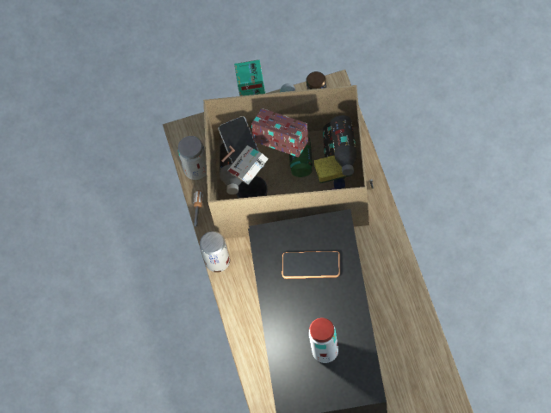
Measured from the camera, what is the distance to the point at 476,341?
4888 mm

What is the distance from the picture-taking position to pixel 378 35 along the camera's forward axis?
5411 mm

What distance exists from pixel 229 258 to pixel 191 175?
264 mm

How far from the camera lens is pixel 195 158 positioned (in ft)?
13.312

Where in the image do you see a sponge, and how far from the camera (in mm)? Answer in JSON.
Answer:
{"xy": [328, 169], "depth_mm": 3992}

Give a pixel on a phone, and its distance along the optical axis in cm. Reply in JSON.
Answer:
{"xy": [311, 264], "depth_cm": 383.0}

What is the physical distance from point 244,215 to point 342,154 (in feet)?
0.966

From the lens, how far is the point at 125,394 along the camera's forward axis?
4.910 meters

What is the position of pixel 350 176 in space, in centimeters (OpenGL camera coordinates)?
(20.1, 7.9, -412.2)

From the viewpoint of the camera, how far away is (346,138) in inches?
156.28

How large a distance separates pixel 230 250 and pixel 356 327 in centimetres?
47.4

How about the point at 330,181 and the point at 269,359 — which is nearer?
the point at 269,359

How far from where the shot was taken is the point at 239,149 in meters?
4.016

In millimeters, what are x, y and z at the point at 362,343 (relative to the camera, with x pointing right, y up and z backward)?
(212, -333, -3737)

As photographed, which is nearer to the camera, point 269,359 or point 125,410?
point 269,359

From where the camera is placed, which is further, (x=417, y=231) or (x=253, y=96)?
(x=417, y=231)

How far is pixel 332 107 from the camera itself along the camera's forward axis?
4081mm

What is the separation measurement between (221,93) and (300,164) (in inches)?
52.46

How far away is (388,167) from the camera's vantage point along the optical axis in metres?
5.182
